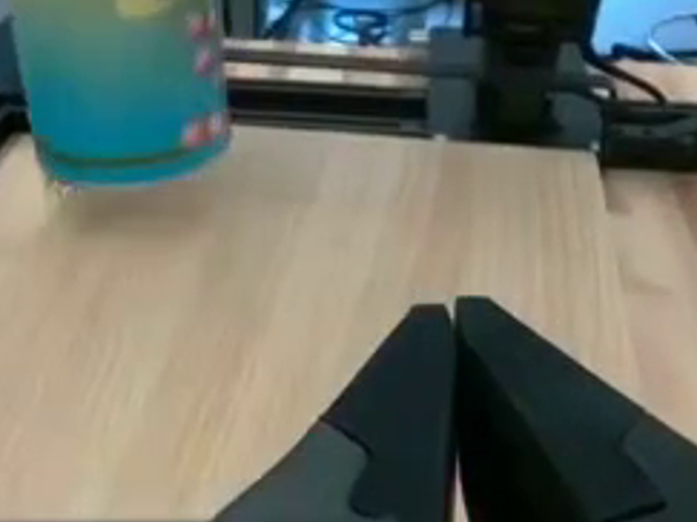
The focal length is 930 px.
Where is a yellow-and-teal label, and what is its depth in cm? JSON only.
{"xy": [119, 10], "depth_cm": 25.6}
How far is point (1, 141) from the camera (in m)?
0.653
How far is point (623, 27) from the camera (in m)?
2.787
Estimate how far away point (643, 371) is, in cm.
47.8
